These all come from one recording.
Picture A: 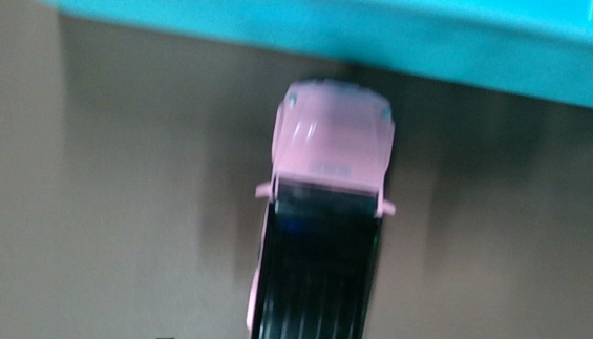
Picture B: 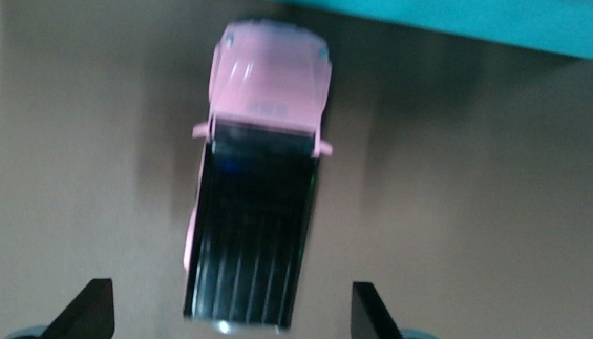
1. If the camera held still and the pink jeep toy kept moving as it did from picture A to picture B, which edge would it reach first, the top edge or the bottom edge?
The top edge.
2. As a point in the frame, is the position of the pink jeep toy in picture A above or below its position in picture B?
Below.
